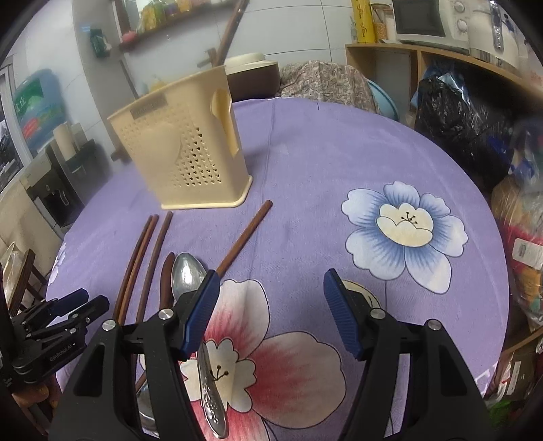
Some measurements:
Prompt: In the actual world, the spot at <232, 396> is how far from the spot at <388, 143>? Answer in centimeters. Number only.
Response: 37.1

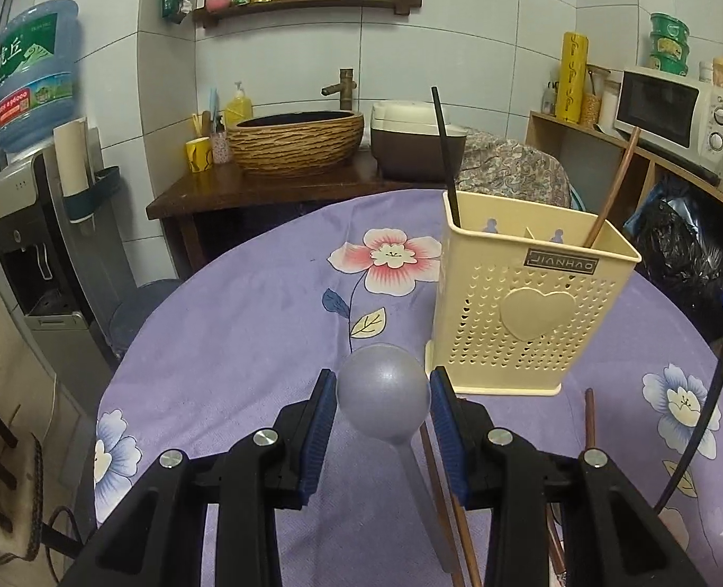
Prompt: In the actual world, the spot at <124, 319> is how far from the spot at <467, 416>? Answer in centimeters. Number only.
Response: 93.2

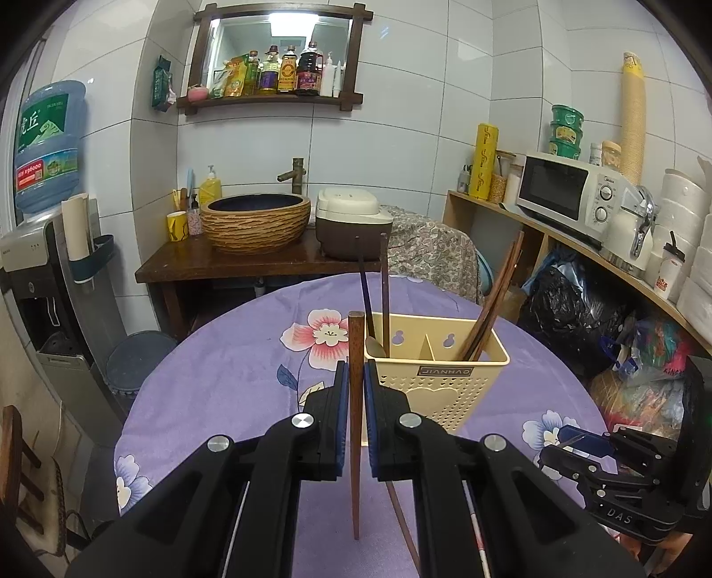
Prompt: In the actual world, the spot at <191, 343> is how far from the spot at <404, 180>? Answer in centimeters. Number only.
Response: 112.4

